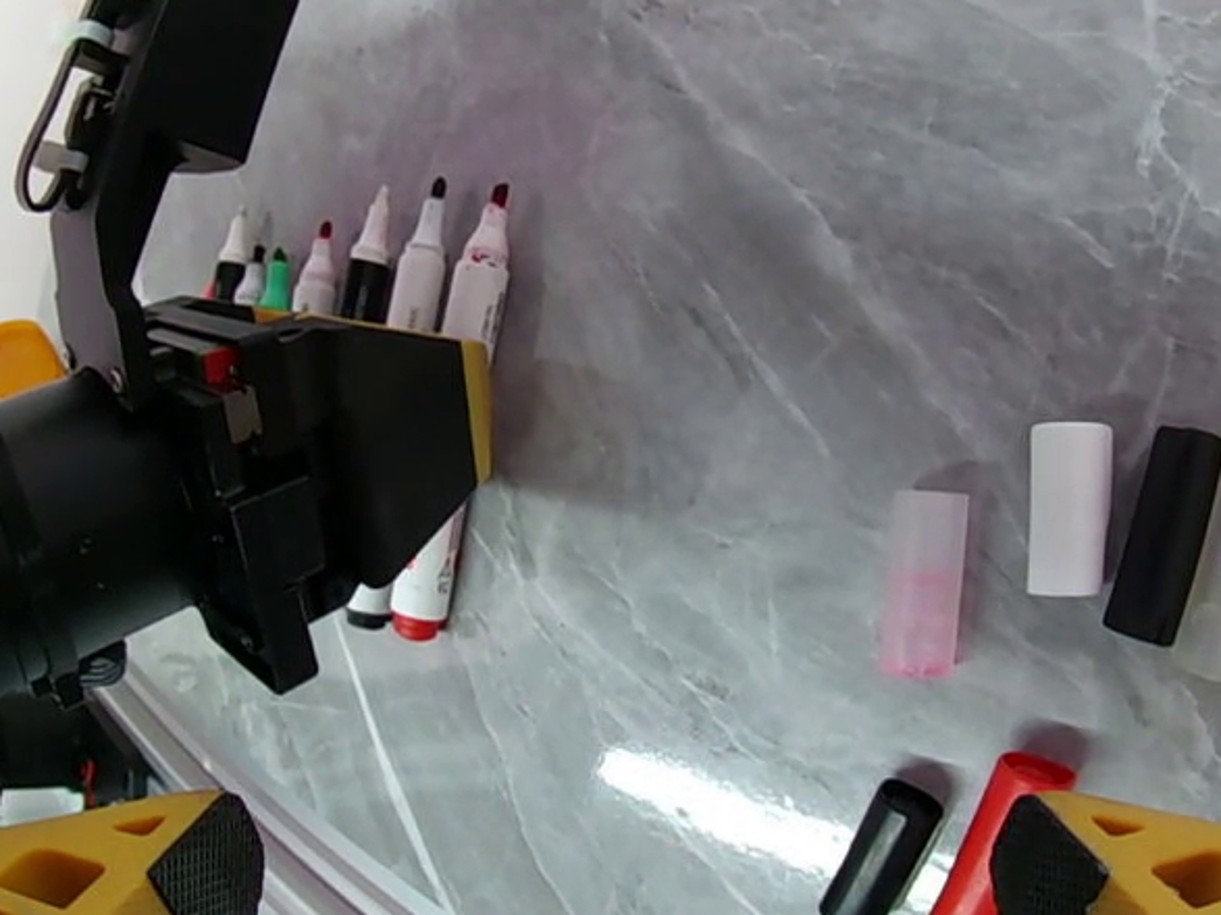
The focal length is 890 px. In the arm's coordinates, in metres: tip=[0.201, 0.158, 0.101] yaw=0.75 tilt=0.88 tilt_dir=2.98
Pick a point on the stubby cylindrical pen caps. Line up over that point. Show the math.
Stubby cylindrical pen caps: at (1165, 535)
Where the gripper would land: (914, 725)
Gap right in the image ≈ 0.053 m
Gap up in the image ≈ 0.035 m
Image right, in the arm's axes = (cos(yaw), sin(yaw)) = (cos(0.75), sin(0.75)) = (0.732, 0.682)
Image up, in the arm's axes = (-sin(yaw), cos(yaw)) = (-0.682, 0.732)
Move = gap right × image right + gap up × image up = 0.053 × (0.732, 0.682) + 0.035 × (-0.682, 0.732) = (0.015, 0.062) m
New position = tip + move = (0.201, 0.158) + (0.015, 0.062) = (0.216, 0.220) m
Length of the move = √(0.015² + 0.062²) = 0.064 m
Lined up already (within 0.02 m)? 0.064 ≥ 0.02, so no
